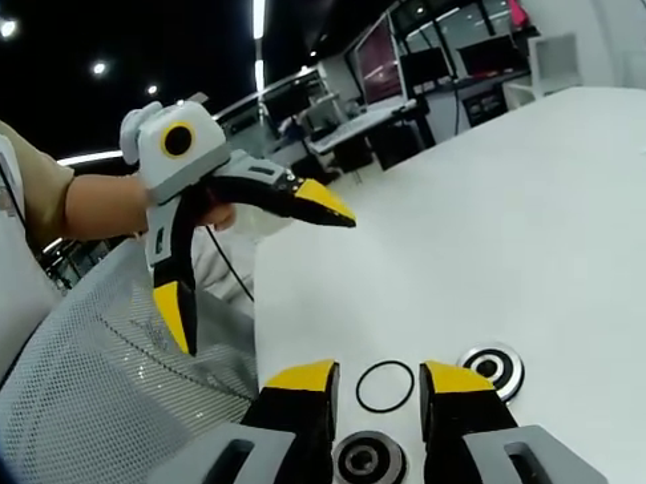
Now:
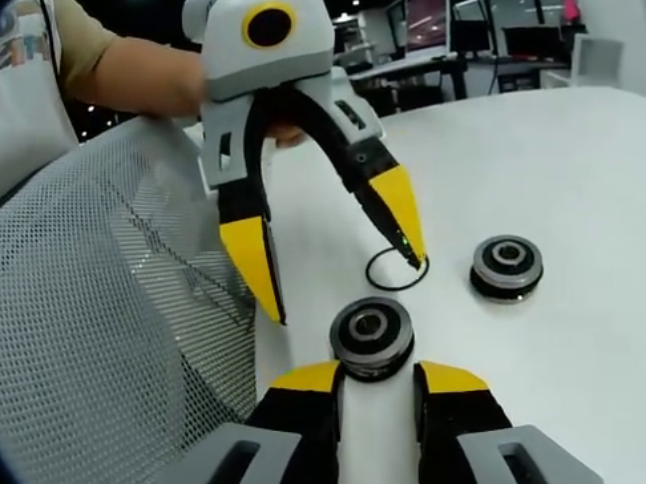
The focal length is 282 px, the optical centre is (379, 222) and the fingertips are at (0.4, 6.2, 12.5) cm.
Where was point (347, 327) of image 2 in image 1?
[344, 463]
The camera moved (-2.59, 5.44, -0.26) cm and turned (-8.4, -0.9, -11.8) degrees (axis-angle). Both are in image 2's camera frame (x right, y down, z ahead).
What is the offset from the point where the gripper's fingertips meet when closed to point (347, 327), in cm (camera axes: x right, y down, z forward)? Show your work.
Same point in image 1: (344, 463)
Lens distortion: too large to triangulate
Depth by eye ≈ 13.1 cm
Right of the camera ≈ -1.6 cm
Down from the camera ≈ 5.1 cm
From the fingertips = (right, down, depth) − fingertips = (-1.6, 5.1, 13.1) − (0.4, 6.2, 12.5) = (-2.0, -1.1, 0.6) cm
Would closing now pinch that exact spot? maybe
